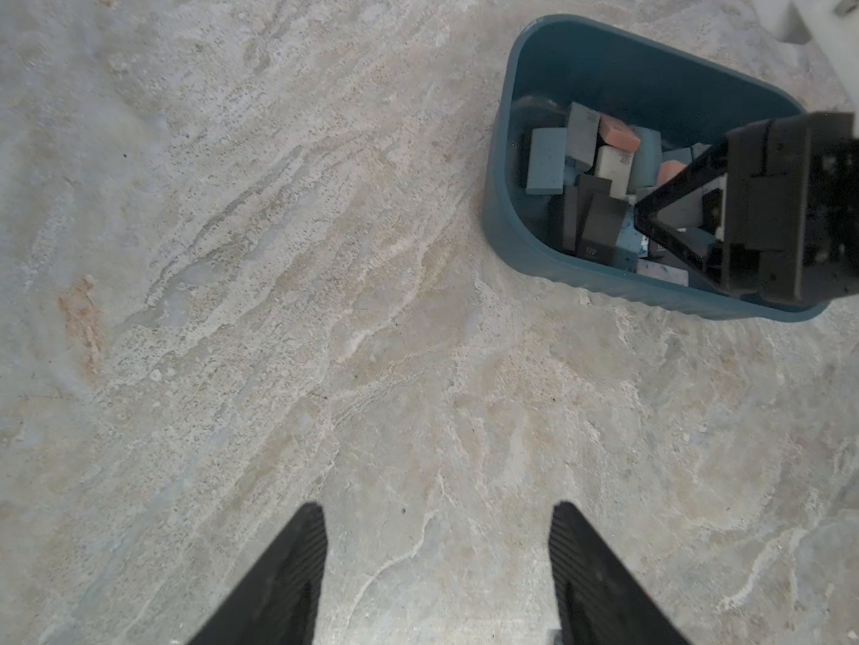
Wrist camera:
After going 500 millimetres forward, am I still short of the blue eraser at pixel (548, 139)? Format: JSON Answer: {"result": false}
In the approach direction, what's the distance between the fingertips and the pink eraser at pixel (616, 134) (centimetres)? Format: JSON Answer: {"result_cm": 24.7}
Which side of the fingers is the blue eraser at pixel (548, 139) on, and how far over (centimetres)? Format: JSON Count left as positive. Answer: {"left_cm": -7.6}
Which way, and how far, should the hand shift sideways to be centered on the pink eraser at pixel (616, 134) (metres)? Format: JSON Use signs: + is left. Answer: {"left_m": -0.127}
